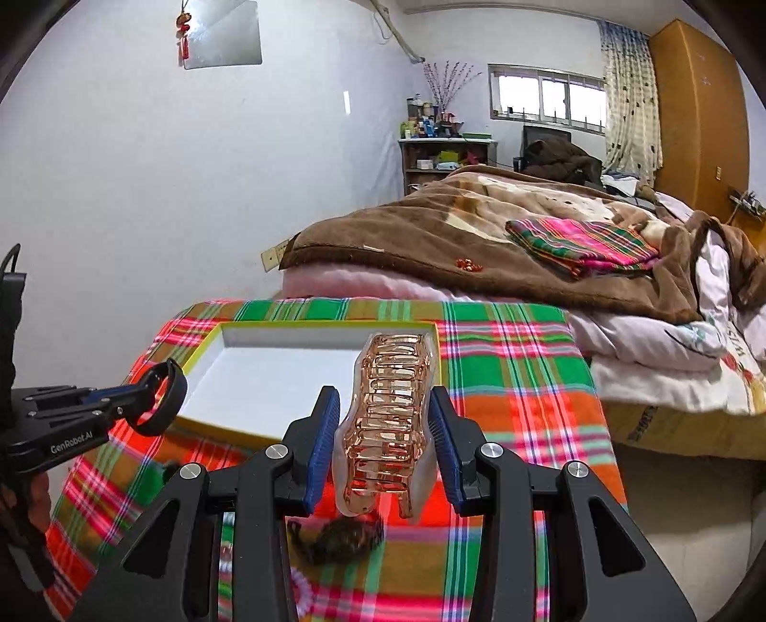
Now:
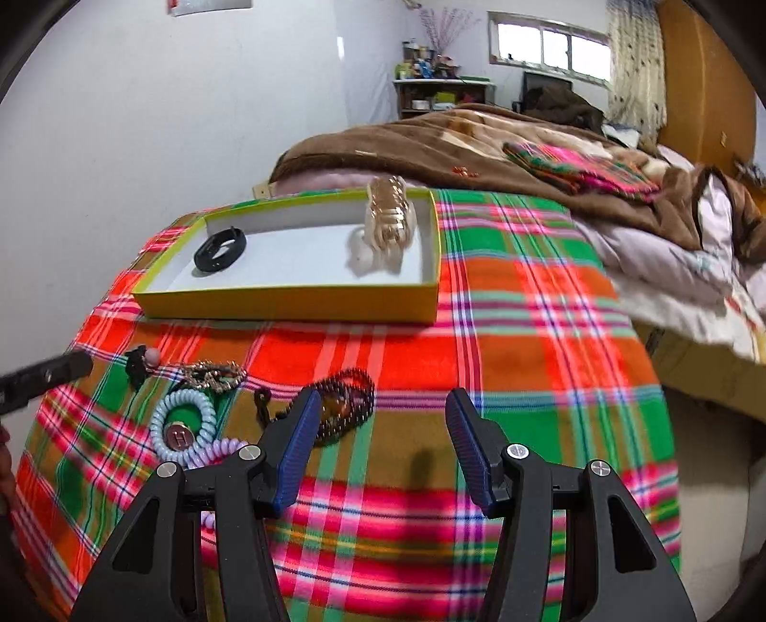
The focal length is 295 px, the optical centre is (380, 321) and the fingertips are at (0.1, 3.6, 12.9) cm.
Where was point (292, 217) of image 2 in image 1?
[305, 337]
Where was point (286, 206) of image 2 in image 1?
[299, 327]
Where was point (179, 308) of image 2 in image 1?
[209, 431]
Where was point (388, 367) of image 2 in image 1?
[395, 507]
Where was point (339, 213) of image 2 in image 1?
[349, 338]
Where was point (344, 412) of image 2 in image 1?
[362, 543]
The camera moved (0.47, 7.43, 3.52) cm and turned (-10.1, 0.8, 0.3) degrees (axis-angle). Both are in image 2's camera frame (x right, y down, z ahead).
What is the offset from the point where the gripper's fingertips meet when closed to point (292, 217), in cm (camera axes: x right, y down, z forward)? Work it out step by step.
Same point in image 1: (305, 337)
Lens distortion: too large to triangulate
Estimated depth ≈ 30.1 cm
Right of the camera ≈ -9.8 cm
Down from the camera ≈ -11.4 cm
Offset = (right, down, depth) − fingertips = (-9.8, -11.4, 30.1) − (0.1, 3.6, 12.9) = (-9.9, -15.0, 17.2) cm
Between the fingers? no
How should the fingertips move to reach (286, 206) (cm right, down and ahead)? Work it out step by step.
Same point in image 1: (299, 327)
Lens distortion: too large to triangulate
Estimated depth ≈ 29.6 cm
Right of the camera ≈ -10.4 cm
Down from the camera ≈ -12.6 cm
Offset = (right, down, depth) − fingertips = (-10.4, -12.6, 29.6) − (0.1, 3.6, 12.9) = (-10.5, -16.2, 16.7) cm
Between the fingers? no
